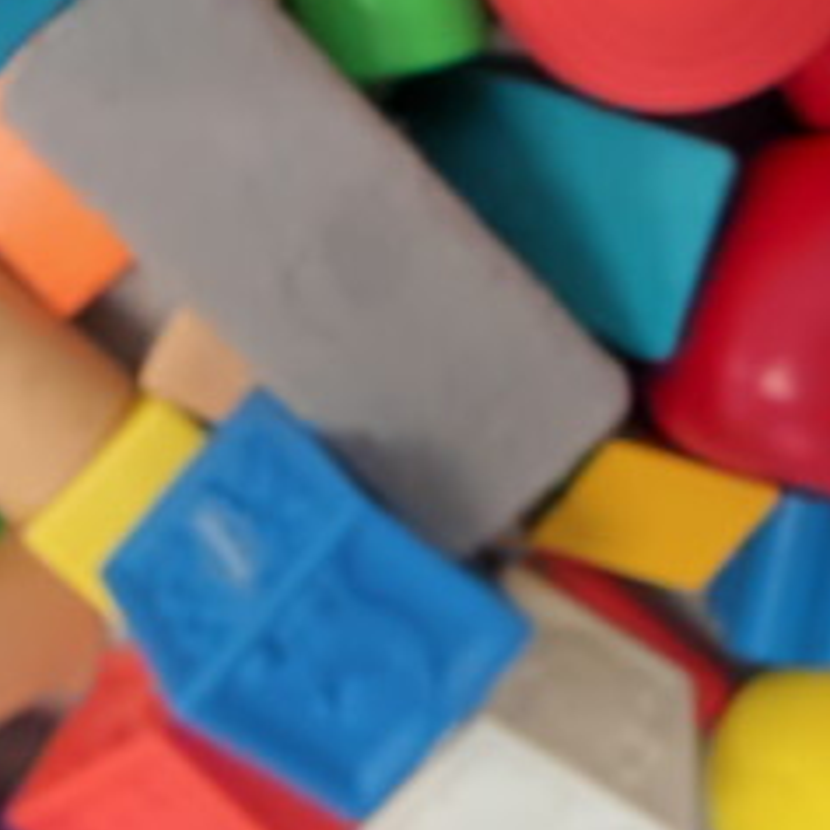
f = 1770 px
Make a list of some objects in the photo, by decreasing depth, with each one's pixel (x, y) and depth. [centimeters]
blue square block: [621, 215], 36.1 cm
blue square block: [295, 625], 32.8 cm

